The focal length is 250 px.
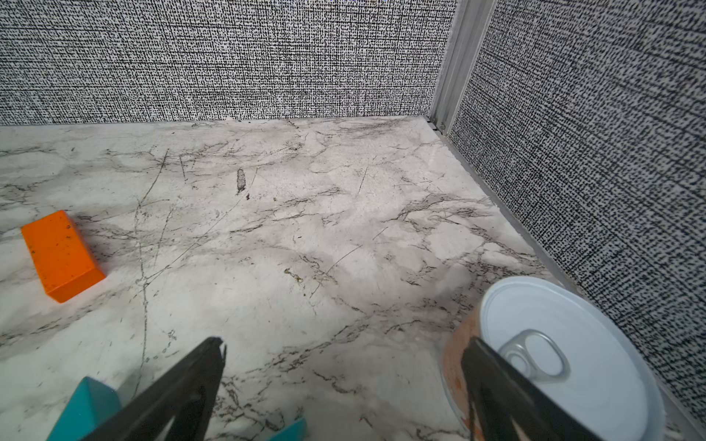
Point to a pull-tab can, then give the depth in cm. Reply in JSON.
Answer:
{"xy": [565, 344], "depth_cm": 12.2}

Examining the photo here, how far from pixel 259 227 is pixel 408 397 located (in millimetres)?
177

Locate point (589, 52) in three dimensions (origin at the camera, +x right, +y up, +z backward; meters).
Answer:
(0.239, 0.147, -0.241)

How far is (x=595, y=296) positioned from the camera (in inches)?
9.30

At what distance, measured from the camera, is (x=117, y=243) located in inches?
8.69

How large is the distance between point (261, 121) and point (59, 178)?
0.799 ft

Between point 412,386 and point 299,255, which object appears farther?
point 299,255

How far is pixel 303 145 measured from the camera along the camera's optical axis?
35.1 cm

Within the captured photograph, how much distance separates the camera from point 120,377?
15.2 cm

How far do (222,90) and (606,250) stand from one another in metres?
0.482

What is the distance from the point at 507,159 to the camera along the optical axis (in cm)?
33.3

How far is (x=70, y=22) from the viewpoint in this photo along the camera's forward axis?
298 millimetres

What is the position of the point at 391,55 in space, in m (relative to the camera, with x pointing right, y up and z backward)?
(0.066, 0.211, -0.351)

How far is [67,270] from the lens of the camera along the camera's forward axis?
18.5 centimetres

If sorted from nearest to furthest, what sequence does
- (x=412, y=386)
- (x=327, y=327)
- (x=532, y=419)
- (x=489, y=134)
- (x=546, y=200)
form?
(x=532, y=419)
(x=412, y=386)
(x=327, y=327)
(x=546, y=200)
(x=489, y=134)

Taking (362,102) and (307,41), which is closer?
(307,41)

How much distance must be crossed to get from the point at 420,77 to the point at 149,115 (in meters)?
0.409

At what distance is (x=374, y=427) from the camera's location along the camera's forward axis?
0.140 metres

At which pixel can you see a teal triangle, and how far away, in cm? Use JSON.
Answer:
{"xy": [87, 404], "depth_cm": 12.3}
